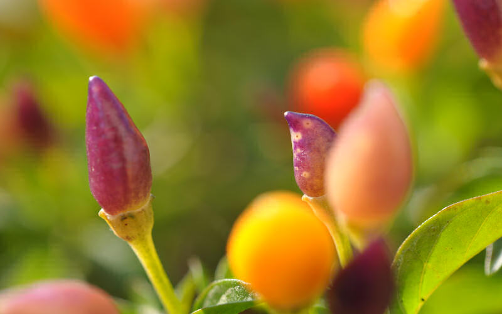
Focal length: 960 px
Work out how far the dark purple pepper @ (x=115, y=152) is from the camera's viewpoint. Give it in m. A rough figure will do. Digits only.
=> 0.14
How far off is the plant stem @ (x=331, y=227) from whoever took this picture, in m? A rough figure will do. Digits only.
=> 0.15
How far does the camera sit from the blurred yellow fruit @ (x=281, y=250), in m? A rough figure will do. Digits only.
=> 0.12
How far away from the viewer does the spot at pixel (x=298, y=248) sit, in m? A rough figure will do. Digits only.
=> 0.12
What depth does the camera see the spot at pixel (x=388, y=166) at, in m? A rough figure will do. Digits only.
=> 0.13
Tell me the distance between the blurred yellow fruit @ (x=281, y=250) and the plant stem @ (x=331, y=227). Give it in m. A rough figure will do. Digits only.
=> 0.03
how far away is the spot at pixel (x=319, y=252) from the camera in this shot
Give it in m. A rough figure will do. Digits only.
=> 0.12
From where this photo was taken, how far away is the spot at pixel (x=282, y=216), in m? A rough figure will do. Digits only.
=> 0.12
